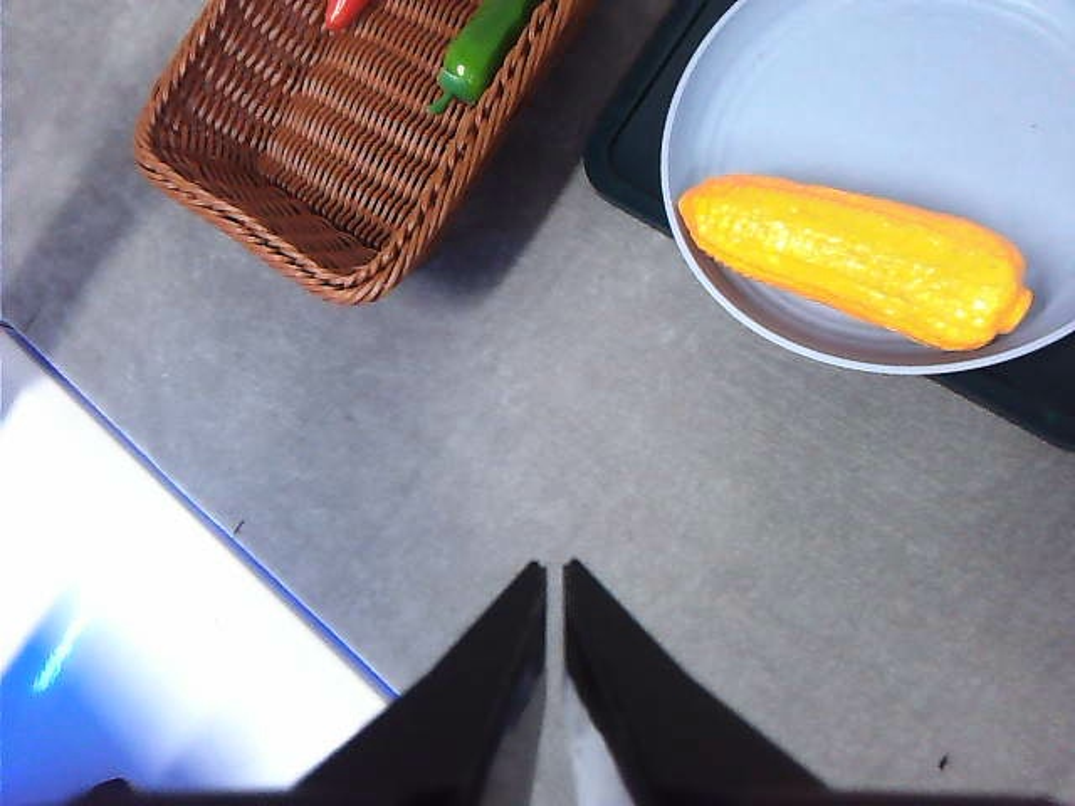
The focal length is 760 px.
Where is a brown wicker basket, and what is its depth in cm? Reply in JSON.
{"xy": [328, 141], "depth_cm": 42.8}
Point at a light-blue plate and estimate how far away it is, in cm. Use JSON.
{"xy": [874, 86], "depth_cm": 33.7}
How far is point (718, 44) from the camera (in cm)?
33.6
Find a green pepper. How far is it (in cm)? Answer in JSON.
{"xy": [479, 51], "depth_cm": 36.5}
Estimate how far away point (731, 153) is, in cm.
34.5
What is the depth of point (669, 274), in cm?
35.9
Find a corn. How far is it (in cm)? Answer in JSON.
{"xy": [857, 256], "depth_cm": 28.3}
